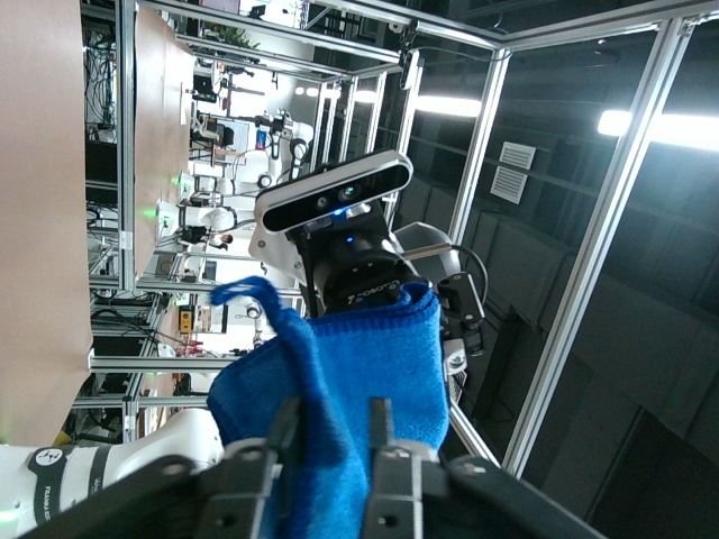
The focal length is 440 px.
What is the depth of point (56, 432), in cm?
109.9
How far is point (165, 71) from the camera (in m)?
2.220
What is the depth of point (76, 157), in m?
1.106
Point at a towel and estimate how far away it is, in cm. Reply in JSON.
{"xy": [340, 359], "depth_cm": 17.9}
